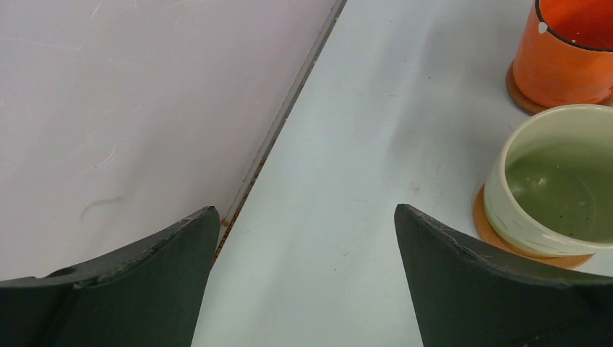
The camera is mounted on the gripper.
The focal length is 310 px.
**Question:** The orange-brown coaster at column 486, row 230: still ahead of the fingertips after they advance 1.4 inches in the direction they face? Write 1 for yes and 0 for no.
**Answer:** 1

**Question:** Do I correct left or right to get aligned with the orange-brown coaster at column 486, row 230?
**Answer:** right

